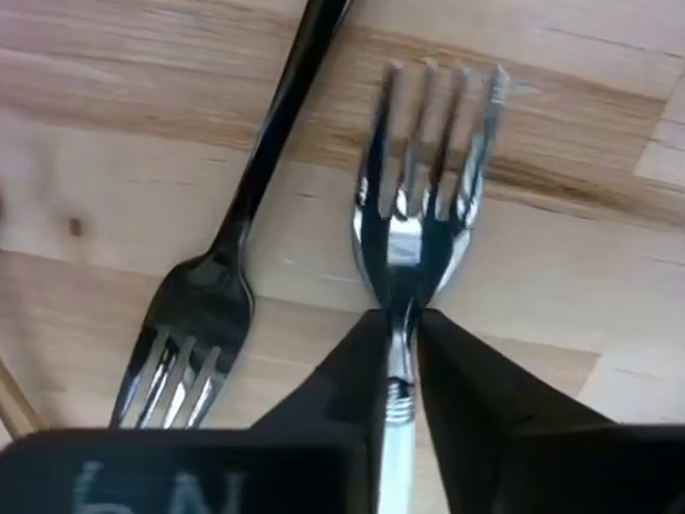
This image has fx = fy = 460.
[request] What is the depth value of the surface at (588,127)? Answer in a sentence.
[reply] Relative to the camera, the surface at (588,127) sits at a depth of 8.3 centimetres.
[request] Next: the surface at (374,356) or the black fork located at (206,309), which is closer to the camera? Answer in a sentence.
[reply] Comparing how far the surface at (374,356) and the black fork located at (206,309) are from the camera, the nearer is the surface at (374,356).
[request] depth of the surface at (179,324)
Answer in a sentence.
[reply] Looking through the camera, the surface at (179,324) is about 11.3 centimetres away.
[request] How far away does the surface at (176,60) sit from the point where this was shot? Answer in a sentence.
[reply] As far as I can tell, the surface at (176,60) is 8.8 centimetres from the camera.
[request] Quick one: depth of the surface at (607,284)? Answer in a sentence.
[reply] In this image, the depth of the surface at (607,284) is roughly 9.8 centimetres.
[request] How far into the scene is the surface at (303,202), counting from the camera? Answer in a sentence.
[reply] The surface at (303,202) has a depth from the camera of 9.8 centimetres.
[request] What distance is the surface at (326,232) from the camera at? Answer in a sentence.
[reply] The picture puts the surface at (326,232) at a depth of 10.1 centimetres.
